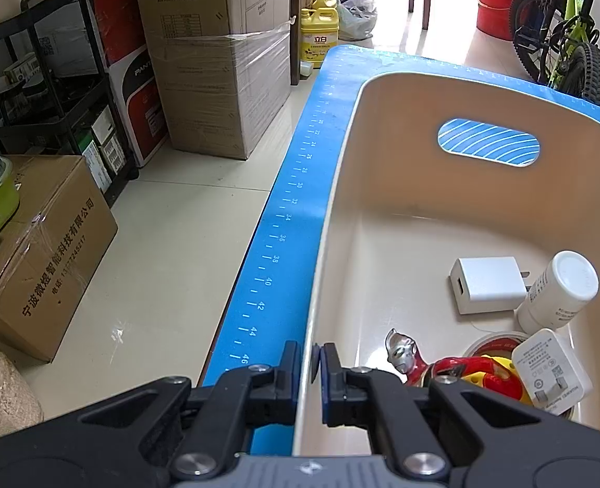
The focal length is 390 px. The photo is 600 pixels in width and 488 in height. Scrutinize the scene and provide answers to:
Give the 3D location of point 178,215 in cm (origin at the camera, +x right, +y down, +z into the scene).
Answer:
(-30.0, -7.3, 92.7)

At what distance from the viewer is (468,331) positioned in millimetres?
236

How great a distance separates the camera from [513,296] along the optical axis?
228mm

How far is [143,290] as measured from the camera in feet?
2.592

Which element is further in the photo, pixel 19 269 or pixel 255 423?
pixel 19 269

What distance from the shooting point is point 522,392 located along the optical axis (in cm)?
16.8

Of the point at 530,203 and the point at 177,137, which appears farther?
the point at 177,137

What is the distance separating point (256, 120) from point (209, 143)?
0.143 meters

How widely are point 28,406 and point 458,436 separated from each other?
2.551ft

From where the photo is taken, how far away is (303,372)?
0.343ft

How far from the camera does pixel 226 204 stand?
37.32 inches

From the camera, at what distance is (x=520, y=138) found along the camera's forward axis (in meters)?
0.379

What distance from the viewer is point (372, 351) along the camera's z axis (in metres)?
0.230

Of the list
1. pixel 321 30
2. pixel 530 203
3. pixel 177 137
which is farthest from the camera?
pixel 321 30

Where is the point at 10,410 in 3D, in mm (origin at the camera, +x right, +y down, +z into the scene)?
(-518, 288, 500)

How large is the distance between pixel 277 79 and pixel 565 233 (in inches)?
39.56

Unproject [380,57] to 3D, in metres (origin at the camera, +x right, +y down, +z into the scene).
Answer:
(0.110, -0.259, 0.486)

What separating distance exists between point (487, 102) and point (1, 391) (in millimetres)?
801

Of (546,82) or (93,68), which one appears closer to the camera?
(93,68)

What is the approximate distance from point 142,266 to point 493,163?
766mm

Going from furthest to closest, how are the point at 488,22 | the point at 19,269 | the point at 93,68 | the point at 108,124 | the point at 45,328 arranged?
the point at 488,22, the point at 108,124, the point at 93,68, the point at 45,328, the point at 19,269

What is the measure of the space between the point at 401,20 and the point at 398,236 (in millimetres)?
1965

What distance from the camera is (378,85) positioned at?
8.80 inches
